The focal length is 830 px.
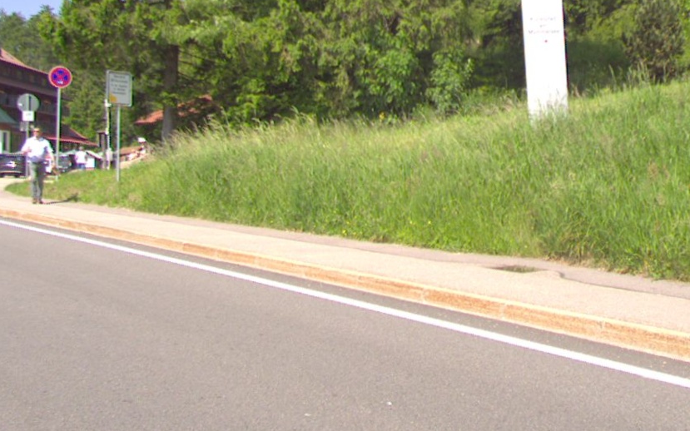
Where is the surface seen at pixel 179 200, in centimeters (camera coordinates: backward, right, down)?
(-1729, -329, -31)

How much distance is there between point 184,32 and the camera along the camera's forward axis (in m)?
27.0

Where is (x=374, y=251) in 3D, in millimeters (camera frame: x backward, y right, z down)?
(-11000, 395, 450)

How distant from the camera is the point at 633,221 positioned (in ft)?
29.1

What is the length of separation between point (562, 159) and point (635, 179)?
1027 millimetres

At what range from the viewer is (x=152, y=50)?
95.8ft

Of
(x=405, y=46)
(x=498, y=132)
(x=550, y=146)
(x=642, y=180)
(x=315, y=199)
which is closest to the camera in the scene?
(x=642, y=180)

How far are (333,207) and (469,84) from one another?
44.7 feet

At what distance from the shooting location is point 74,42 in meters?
28.5

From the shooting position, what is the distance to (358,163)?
13529mm

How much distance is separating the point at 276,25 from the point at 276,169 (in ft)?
36.4

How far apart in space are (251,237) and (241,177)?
10.3 ft

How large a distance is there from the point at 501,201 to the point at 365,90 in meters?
16.8

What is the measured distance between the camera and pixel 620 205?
29.6ft

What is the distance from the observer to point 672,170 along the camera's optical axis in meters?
9.26

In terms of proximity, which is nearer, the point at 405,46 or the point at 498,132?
the point at 498,132

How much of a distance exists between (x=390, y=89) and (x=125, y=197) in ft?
26.3

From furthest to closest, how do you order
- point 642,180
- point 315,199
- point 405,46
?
point 405,46 > point 315,199 > point 642,180

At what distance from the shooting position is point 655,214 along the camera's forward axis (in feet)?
28.7

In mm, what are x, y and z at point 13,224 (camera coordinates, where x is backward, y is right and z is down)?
(-16505, -6146, 115)

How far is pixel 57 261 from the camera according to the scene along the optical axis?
35.7 ft

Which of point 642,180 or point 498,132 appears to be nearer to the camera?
point 642,180
